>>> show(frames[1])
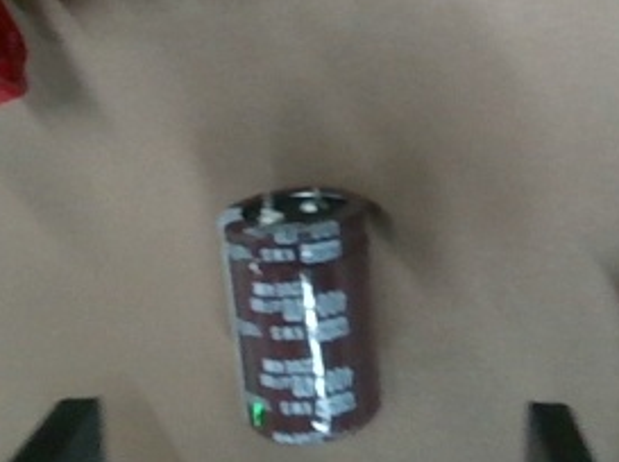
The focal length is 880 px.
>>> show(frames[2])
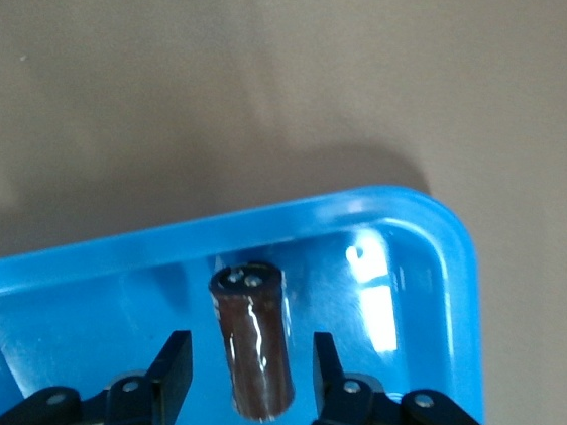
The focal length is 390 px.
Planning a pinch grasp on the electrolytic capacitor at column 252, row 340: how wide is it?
roughly 0.025 m

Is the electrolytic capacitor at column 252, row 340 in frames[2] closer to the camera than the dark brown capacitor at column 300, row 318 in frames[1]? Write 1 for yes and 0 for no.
1

